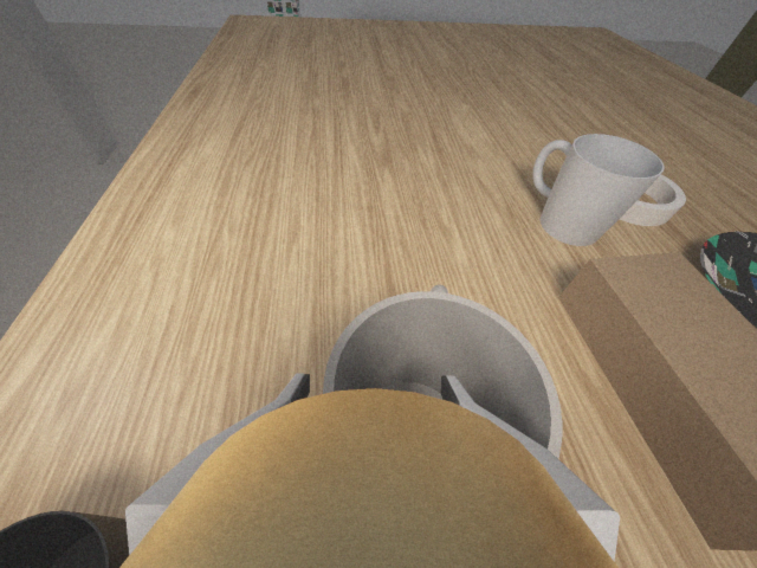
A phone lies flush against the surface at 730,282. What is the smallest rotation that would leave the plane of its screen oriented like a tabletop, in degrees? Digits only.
0

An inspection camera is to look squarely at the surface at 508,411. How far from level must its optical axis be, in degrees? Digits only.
1

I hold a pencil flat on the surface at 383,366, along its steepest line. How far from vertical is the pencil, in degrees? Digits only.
3

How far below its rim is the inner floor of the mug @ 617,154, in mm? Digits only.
87

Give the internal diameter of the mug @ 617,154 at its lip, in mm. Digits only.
77

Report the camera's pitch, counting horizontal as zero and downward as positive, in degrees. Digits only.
51

